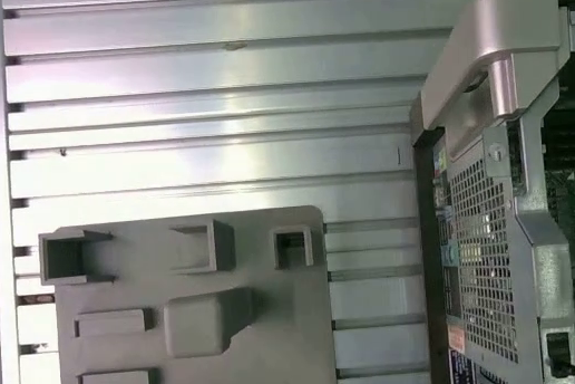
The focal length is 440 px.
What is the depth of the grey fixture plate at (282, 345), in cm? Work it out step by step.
Real size ~ 21.8 cm
Opposite edges: (59, 360), (331, 327)
Apparent size = sqrt((331 - 59)**2 + (360 - 327)**2) = 274 px
Depth = focal length * real size / apparent size = 440 * 21.8 / 274 = 35.0 cm
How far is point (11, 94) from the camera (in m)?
0.362
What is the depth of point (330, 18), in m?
0.370
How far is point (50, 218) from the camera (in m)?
0.358
